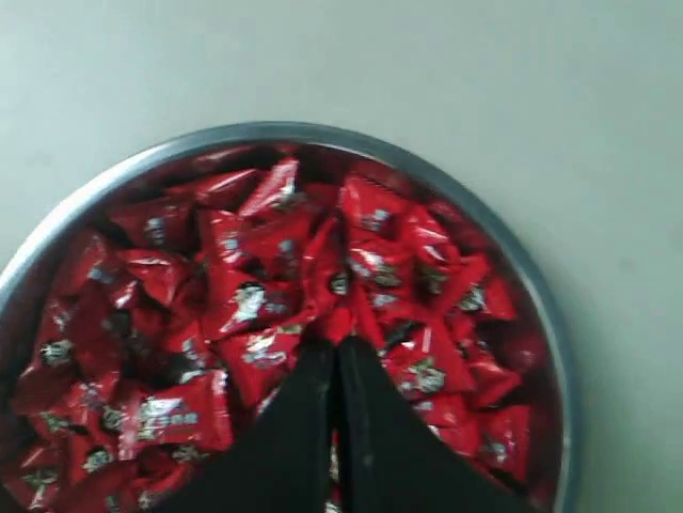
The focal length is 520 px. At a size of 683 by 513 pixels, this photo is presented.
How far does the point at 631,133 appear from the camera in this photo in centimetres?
23.6

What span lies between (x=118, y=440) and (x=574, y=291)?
7.85 inches

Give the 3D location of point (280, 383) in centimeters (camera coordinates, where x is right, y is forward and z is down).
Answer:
(-2.4, 21.3, 6.0)

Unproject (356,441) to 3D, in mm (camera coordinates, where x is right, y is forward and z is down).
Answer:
(2, 76, 30)

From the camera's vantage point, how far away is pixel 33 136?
0.784 ft

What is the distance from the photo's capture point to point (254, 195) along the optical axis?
0.211 m

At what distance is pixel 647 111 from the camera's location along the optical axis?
0.236 metres

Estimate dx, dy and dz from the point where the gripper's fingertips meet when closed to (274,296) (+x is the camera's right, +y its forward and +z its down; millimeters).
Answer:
(-26, 92, -7)

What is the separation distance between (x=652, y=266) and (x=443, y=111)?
11.4 centimetres

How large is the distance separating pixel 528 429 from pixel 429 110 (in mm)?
140

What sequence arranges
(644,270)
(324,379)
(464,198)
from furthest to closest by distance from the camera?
(644,270) > (464,198) > (324,379)

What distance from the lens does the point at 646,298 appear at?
0.757 feet

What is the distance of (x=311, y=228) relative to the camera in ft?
0.686

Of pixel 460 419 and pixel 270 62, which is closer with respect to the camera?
pixel 460 419

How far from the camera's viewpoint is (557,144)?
0.774ft

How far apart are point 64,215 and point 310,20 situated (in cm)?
13.4

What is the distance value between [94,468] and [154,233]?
3.72 inches

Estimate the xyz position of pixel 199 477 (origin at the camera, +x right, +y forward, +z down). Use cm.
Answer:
(-1.8, 6.6, 3.0)

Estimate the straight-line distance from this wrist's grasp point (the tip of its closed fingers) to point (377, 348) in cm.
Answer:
10.0

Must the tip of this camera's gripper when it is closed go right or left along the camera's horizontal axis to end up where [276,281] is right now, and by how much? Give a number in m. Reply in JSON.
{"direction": "left", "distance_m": 0.025}

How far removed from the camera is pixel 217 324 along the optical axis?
0.210m

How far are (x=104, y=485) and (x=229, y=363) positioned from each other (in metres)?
0.066

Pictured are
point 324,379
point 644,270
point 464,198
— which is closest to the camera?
point 324,379

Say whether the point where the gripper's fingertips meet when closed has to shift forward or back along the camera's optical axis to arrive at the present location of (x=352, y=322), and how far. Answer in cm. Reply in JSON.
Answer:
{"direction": "forward", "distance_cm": 9.6}

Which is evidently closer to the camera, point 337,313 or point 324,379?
point 324,379

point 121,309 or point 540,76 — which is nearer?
point 121,309

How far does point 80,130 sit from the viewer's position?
239mm
